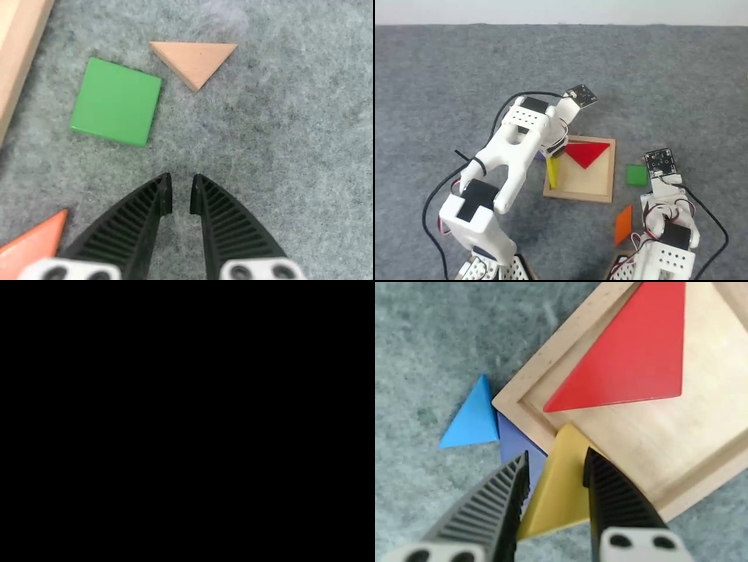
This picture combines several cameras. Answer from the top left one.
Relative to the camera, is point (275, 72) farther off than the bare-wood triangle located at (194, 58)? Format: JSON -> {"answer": true}
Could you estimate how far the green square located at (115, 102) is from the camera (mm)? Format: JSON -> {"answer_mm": 120}
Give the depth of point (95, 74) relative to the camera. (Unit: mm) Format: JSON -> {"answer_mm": 119}
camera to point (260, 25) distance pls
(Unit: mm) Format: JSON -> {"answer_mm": 152}
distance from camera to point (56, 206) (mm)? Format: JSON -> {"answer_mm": 120}
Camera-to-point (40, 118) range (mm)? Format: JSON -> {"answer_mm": 120}
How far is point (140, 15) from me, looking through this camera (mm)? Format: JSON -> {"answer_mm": 134}
